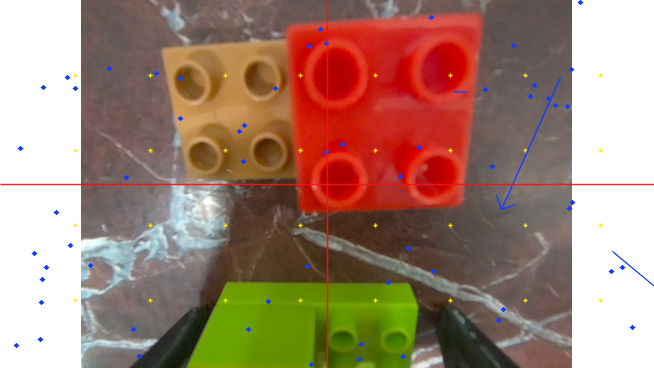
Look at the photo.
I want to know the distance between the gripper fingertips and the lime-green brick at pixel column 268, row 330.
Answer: 2.5 cm.
